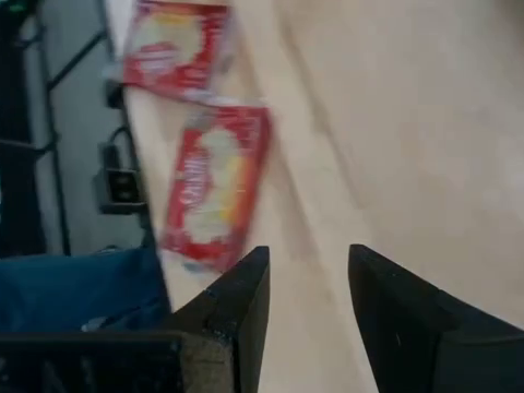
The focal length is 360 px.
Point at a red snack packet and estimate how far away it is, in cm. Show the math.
Position in the image: (224, 143)
Endpoints: (197, 261), (232, 106)
Apparent size = √((232 - 197)² + (261 - 106)²) = 159 px
Physical size ≈ 15.4 cm
Depth = focal length · physical size / apparent size = 360 · 15.4 / 159 = 34.9 cm
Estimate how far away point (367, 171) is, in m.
0.277
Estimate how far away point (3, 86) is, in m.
2.153
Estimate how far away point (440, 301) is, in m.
0.068
